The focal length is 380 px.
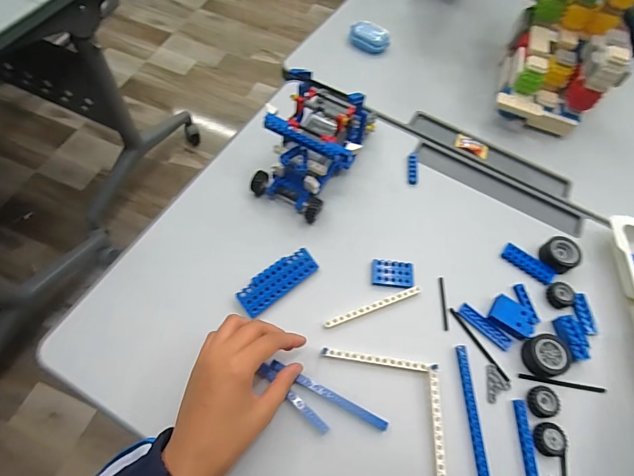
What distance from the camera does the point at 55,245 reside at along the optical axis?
1103 millimetres

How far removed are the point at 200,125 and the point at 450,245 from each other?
1040mm

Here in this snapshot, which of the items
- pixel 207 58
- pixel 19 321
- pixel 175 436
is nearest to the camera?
pixel 175 436

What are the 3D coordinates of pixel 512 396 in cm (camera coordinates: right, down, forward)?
(20.0, 16.3, 38.9)

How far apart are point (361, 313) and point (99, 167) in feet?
3.713

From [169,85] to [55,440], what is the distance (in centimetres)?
112.1

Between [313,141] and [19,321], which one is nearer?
[313,141]

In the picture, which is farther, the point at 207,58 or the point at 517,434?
the point at 207,58

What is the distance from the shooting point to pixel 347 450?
36.3cm

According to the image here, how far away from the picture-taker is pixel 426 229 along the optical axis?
0.475 meters

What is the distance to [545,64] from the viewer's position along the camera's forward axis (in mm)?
516

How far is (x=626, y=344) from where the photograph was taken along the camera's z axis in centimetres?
42.3

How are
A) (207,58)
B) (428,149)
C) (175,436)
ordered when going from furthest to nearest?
(207,58)
(428,149)
(175,436)

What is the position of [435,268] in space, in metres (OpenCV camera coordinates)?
(0.141, 0.036, 0.452)

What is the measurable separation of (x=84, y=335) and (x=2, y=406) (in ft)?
2.442

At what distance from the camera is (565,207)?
51.4cm

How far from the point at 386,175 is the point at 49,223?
1.046m

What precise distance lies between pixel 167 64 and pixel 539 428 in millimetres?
1536

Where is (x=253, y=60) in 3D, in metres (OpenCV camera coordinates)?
(-0.250, -0.703, 1.499)

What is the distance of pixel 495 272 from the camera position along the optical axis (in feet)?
1.487

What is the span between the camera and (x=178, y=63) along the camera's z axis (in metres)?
1.413

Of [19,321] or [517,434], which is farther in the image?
[19,321]

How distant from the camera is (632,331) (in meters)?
0.428
